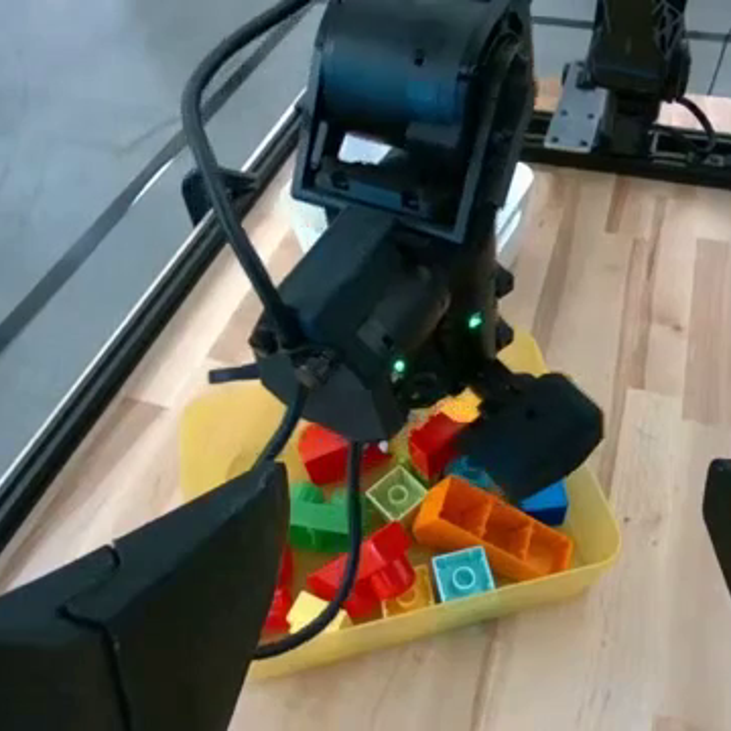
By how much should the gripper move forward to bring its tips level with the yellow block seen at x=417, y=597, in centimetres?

Approximately 23.5 cm

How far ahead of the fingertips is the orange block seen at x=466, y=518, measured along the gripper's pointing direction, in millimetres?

Approximately 265 mm

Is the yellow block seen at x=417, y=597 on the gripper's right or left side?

Left

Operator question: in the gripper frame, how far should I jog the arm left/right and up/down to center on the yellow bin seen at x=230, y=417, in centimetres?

Left: 16.4 cm / down: 13.8 cm

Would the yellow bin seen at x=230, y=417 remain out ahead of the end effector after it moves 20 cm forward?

Yes

